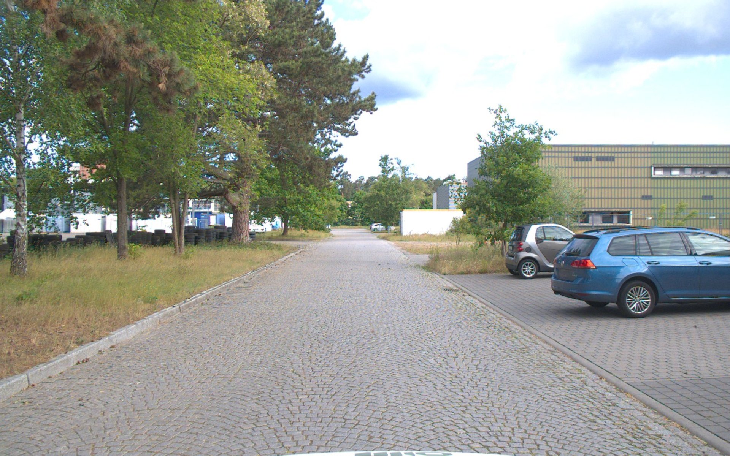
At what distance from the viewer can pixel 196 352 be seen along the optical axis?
7.64 m

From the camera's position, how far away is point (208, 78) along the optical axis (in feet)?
54.9

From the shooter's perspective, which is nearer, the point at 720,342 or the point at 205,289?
the point at 720,342

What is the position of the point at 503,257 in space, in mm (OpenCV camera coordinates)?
(4418, 1056, 20519)

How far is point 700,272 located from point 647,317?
1.20 meters

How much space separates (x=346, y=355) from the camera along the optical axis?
7309 mm

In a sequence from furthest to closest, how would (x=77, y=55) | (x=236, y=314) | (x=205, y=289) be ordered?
(x=205, y=289) > (x=236, y=314) > (x=77, y=55)

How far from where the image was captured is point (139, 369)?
22.2ft

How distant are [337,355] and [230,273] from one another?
10.9 metres

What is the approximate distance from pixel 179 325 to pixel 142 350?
2151 millimetres

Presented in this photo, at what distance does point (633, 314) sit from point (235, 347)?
676cm

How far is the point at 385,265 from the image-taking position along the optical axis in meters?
24.0

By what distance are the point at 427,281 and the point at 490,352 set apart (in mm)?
10001

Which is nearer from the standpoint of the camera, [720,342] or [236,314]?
[720,342]

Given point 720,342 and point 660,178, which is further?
point 660,178

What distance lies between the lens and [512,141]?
22.1 meters

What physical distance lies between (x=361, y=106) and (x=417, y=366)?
2795 cm

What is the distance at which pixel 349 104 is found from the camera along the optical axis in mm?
33829

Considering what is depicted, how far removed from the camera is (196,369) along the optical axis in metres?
6.65

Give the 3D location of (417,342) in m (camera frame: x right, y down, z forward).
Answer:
(0.61, 1.48, 8.07)

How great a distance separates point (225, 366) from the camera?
6.76m

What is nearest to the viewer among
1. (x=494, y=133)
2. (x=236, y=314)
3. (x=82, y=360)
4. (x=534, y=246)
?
(x=82, y=360)

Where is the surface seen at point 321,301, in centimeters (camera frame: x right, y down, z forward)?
(-101, 150, 1246)
